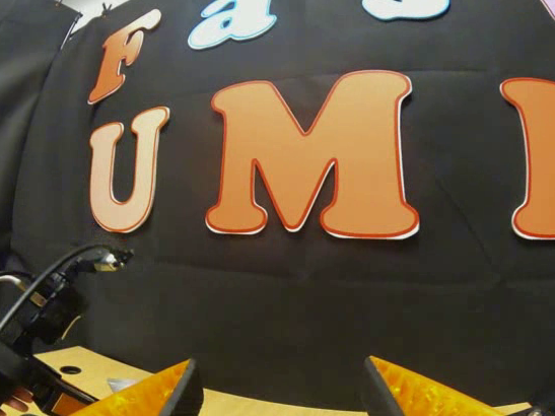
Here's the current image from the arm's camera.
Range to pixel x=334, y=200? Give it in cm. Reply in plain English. It's about 48.6 cm away.
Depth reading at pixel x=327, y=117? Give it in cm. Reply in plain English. Around 50.2 cm.
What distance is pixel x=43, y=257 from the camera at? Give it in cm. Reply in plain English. That's 72.8 cm.
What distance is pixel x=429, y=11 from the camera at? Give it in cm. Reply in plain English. Pixel x=429, y=11 sits about 45.1 cm away.
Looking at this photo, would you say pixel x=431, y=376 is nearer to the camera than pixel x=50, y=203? yes
